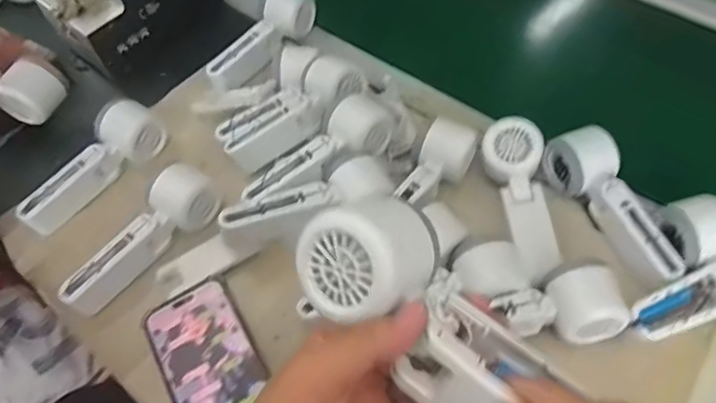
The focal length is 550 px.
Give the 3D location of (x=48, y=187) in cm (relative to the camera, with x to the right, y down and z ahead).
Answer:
(-31.1, -1.5, 56.2)

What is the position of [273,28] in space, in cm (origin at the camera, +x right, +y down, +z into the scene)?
(-10.3, -21.1, 67.2)

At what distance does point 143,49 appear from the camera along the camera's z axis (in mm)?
687

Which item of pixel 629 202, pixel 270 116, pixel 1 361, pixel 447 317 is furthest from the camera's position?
pixel 1 361

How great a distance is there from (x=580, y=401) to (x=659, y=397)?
0.869 ft

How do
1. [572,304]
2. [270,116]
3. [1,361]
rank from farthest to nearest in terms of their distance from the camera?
[1,361] > [270,116] > [572,304]

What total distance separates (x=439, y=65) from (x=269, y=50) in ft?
5.94

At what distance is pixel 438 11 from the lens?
2289 mm

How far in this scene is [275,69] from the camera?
24.51 inches

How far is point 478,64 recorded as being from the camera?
2.36 metres

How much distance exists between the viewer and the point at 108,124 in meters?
0.59

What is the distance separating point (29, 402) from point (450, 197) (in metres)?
0.57

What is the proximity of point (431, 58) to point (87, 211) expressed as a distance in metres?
1.99

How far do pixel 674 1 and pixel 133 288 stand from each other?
1.12 m

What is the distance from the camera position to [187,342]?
0.49 meters

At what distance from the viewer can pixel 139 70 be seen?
69.7 centimetres

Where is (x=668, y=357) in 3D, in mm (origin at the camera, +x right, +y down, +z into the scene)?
(261, 131, 455)

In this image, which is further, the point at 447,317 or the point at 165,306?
the point at 165,306

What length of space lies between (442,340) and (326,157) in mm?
318

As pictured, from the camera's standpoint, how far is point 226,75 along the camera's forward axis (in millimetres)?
656

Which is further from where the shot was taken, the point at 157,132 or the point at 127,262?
the point at 157,132

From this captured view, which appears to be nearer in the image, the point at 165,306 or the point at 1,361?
the point at 165,306

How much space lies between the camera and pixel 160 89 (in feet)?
2.35
